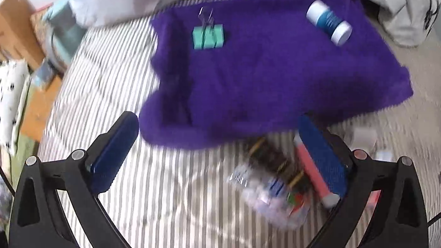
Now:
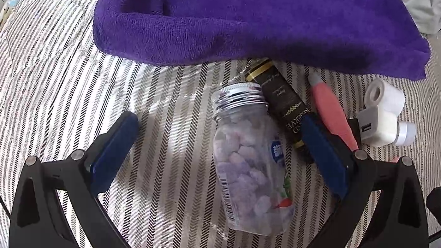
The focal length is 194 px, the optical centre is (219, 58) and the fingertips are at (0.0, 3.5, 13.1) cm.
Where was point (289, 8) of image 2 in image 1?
[281, 82]
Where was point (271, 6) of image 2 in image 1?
[266, 85]
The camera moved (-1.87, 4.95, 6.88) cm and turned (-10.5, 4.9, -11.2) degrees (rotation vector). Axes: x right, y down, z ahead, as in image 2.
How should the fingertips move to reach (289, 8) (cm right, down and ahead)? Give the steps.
Match in image 1: (281, 82)
Lens distortion: too large to triangulate
Depth by eye ≈ 16.7 cm
Right of the camera ≈ 6.4 cm
Down from the camera ≈ -4.6 cm
From the fingertips = (right, down, depth) - fingertips = (6.4, -4.6, 16.7) - (0.0, 3.5, 13.1) = (6.4, -8.1, 3.6) cm
Between the fingers? no
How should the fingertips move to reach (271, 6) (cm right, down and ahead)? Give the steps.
Match in image 1: (266, 85)
Lens distortion: too large to triangulate
Depth by eye ≈ 16.5 cm
Right of the camera ≈ 4.6 cm
Down from the camera ≈ -4.6 cm
From the fingertips = (right, down, depth) - fingertips = (4.6, -4.6, 16.5) - (0.0, 3.5, 13.1) = (4.6, -8.1, 3.4) cm
Between the fingers? no
